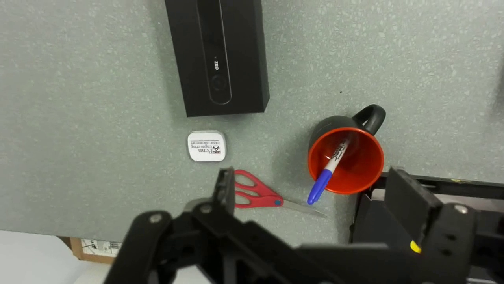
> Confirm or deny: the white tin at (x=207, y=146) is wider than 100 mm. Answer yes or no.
No
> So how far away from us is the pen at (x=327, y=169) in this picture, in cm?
36.5 cm
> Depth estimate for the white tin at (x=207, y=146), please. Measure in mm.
458 mm
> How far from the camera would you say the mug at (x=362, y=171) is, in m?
0.383 m
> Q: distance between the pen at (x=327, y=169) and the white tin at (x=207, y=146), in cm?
19.3 cm
